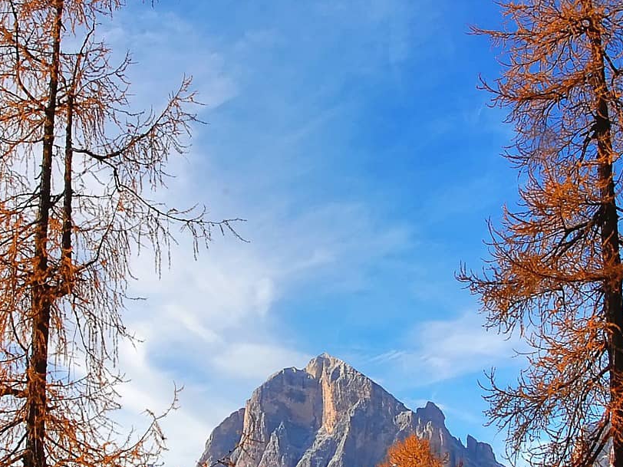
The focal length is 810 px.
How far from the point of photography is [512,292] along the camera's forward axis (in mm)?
9263

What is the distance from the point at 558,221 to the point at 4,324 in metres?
6.18

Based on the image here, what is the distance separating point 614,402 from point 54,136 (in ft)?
21.0

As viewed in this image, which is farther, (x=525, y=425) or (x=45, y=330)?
(x=525, y=425)

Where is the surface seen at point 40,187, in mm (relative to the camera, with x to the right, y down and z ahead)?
(-2654, -455, 7781)

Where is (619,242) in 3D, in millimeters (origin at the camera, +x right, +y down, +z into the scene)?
(3531, 95, 9418)

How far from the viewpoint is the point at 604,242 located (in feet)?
30.6

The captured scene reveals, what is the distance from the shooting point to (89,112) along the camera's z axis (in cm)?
795

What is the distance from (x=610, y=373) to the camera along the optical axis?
9.04 m

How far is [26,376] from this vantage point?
7.12m

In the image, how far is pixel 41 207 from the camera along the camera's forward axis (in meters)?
7.70

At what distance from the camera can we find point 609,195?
952cm

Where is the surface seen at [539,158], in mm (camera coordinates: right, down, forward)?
(2749, -919, 9830)

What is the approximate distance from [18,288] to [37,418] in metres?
1.16

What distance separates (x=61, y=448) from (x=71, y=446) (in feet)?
0.34

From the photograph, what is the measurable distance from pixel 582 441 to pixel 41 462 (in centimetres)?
563

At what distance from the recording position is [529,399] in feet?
29.4

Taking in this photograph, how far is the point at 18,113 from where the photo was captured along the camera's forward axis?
779 centimetres

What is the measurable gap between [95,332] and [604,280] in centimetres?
555

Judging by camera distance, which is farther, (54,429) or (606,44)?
(606,44)

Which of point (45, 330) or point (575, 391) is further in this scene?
point (575, 391)
